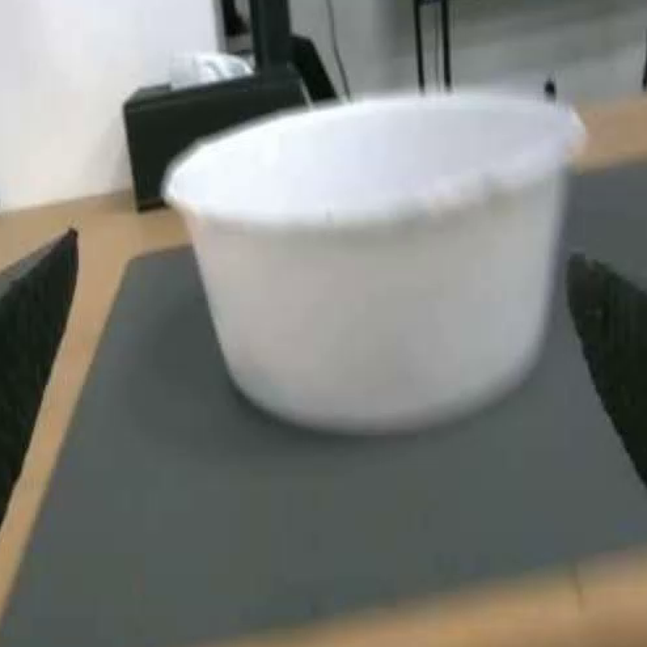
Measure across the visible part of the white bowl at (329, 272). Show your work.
Real size ~ 17.3 cm
Edges: (206, 293), (557, 236)
Apparent size = sqrt((557 - 206)**2 + (293 - 236)**2) = 356 px
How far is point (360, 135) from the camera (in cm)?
46.2
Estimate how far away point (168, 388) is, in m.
0.38
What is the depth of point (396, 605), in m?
0.23
